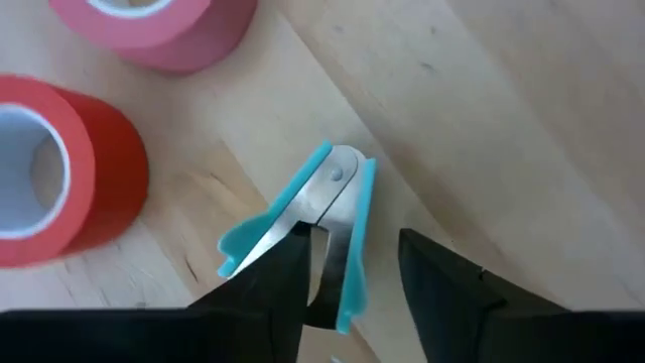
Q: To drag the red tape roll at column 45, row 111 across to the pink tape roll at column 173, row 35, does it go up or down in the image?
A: up
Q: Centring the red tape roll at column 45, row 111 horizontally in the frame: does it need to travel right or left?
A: right
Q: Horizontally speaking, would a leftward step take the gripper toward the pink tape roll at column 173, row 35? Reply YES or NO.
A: YES
